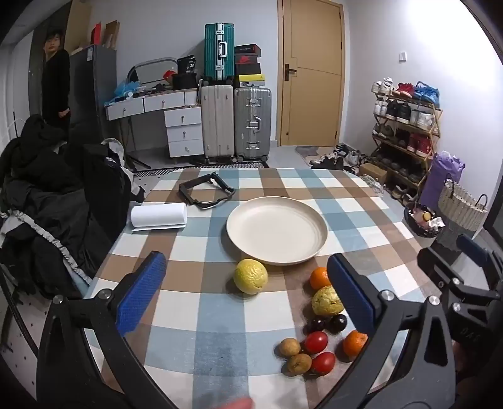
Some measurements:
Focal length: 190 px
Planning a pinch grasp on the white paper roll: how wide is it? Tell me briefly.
Close to 64 millimeters.
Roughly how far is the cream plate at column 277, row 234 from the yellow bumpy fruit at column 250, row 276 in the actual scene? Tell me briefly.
About 172 millimeters apart.
